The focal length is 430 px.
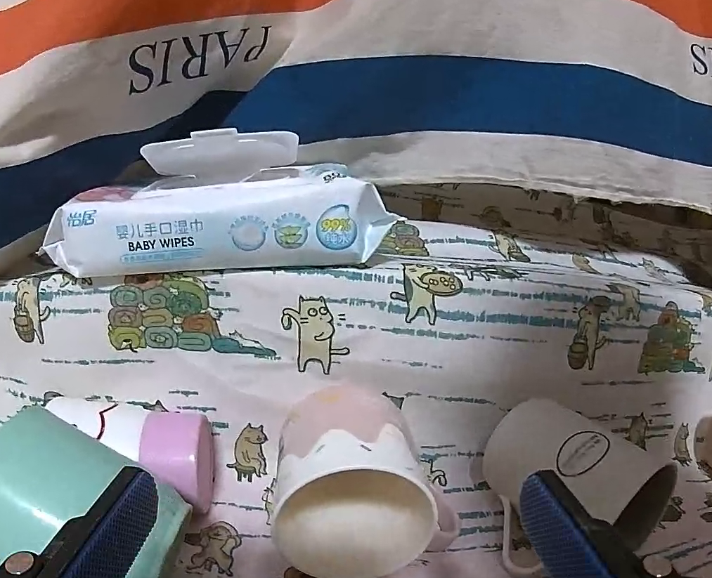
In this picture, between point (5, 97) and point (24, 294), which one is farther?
point (24, 294)

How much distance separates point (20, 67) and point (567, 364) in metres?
0.413

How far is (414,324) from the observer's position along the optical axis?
268mm

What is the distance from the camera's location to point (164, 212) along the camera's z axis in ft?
0.734

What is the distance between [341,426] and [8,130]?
0.262 meters

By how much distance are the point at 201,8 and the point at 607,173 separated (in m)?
0.322

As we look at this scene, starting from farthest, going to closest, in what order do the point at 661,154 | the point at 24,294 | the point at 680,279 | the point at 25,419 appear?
the point at 680,279 > the point at 661,154 > the point at 24,294 > the point at 25,419

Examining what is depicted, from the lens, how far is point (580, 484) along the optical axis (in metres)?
0.189

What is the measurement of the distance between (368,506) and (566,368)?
17.7 cm

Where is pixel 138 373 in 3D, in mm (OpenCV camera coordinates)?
(-145, 53, 258)

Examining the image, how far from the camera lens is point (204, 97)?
0.301 metres

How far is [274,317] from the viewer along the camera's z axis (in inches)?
10.23

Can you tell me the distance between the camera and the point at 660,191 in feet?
1.041

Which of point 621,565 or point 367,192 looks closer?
point 621,565

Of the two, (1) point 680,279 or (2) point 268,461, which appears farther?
(1) point 680,279

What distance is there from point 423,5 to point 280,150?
0.158m

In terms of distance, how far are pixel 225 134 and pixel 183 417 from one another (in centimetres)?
17.4

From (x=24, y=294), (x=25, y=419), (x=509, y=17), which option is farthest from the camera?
(x=509, y=17)

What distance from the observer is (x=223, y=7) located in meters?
0.245

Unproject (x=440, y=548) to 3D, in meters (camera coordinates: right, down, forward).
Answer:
(0.052, 0.151, 0.218)

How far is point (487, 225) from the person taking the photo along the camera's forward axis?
1.375 ft

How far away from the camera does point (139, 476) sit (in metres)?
0.094

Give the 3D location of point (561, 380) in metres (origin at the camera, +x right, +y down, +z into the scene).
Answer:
(0.153, 0.063, 0.289)
